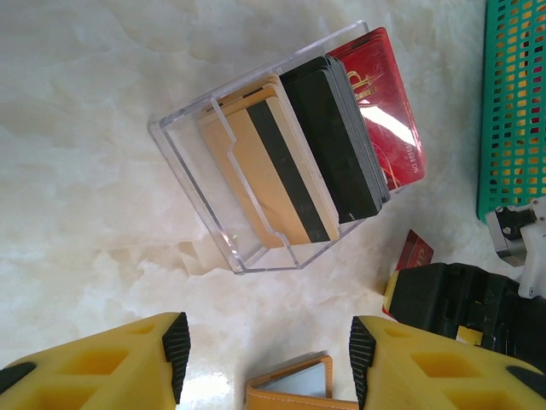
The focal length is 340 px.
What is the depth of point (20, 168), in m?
0.149
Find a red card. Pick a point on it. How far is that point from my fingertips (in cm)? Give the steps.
Where the fingertips would meet: at (270, 330), depth ≈ 9.4 cm
Red card: at (368, 60), depth ≈ 18.3 cm
Forward = object depth − fingertip depth = 18.3 − 9.4 = 8.9 cm
Right of the fingertips ≈ 5.5 cm
Down from the fingertips ≈ -11.5 cm
Total distance = √(forward² + right² + down²) = √(8.9² + 5.5² + (-11.5)²) = 15.5 cm
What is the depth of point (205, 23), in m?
0.197
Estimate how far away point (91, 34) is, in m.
0.163
